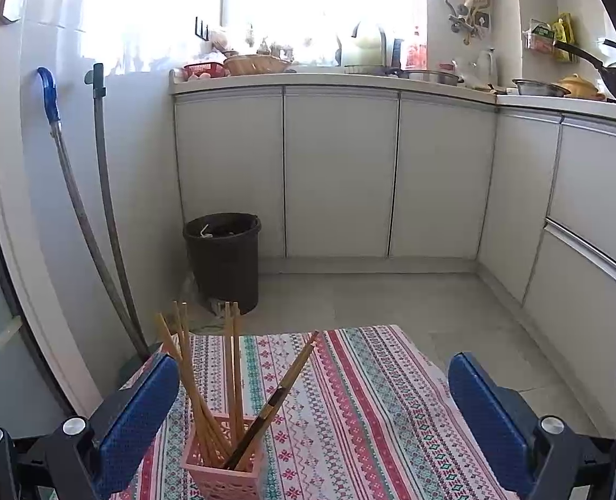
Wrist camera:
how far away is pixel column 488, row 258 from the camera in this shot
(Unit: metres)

1.193 m or so.

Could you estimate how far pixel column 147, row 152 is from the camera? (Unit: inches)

Estimated at 35.4 in.

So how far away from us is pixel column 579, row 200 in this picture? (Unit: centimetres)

Pixel column 579, row 200 sits about 66.3 cm away.

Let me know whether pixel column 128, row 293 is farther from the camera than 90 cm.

no

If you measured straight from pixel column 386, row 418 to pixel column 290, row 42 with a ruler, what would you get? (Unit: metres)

Roughly 1.692 m.

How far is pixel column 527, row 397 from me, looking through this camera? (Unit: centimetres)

About 69.7 cm from the camera.

